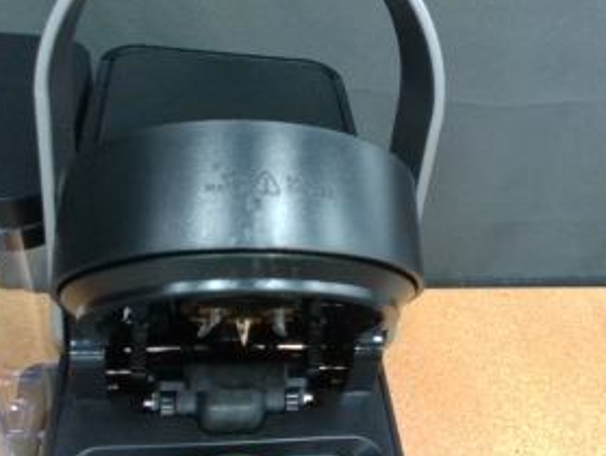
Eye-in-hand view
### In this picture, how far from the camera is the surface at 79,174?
17.5 centimeters.

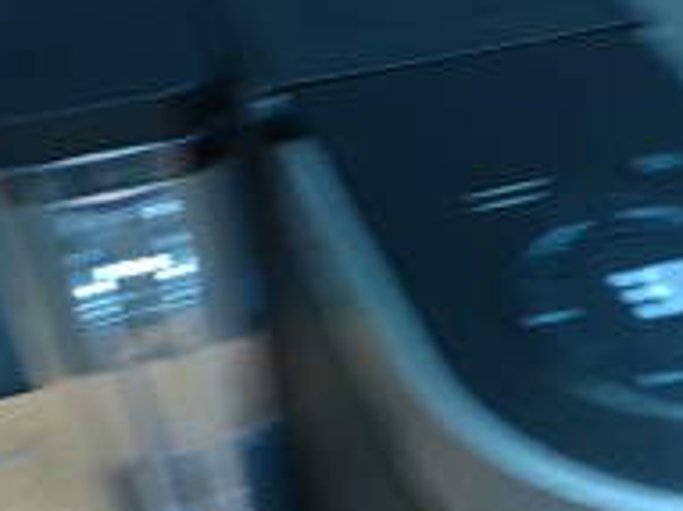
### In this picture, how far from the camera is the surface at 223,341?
33.6 centimeters.

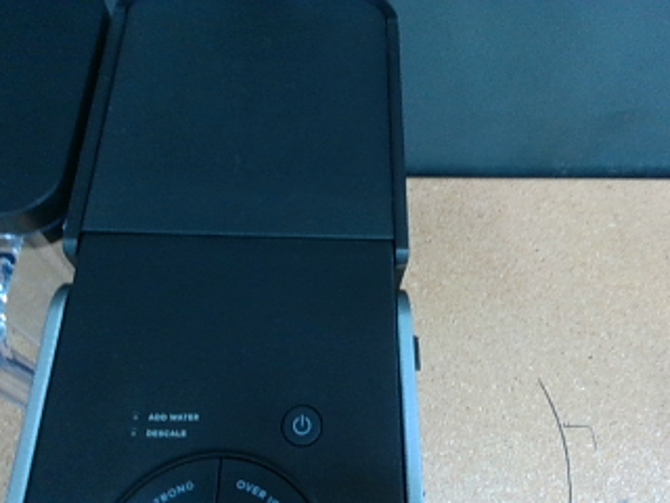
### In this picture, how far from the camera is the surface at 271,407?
19.9 centimeters.

